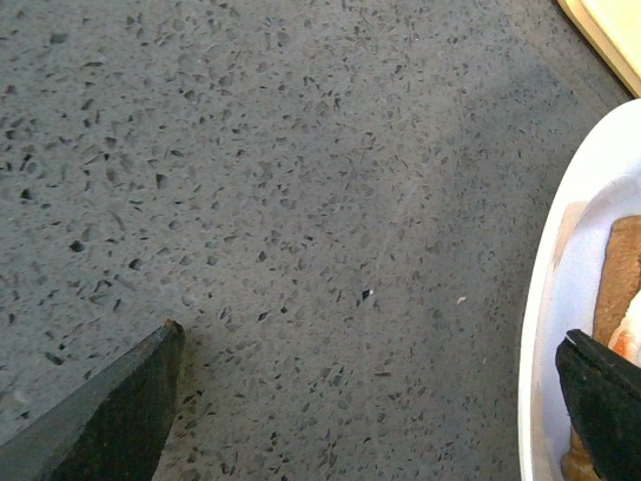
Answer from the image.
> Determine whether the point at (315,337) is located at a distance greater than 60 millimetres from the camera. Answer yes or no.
Yes
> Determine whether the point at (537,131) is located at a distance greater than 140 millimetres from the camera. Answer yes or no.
Yes
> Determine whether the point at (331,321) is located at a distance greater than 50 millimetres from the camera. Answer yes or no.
Yes
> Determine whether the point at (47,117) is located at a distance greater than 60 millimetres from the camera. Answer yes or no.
Yes
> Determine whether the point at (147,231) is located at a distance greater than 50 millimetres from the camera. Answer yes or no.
Yes
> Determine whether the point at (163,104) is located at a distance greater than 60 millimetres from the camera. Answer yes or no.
Yes
